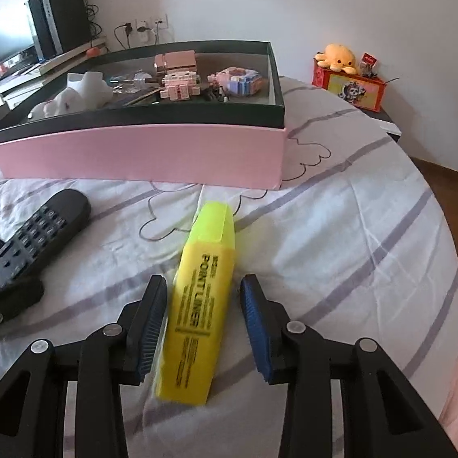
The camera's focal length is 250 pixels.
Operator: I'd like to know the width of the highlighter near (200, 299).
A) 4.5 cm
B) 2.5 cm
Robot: B
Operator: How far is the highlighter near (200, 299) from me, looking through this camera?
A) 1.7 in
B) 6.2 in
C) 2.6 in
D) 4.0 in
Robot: D
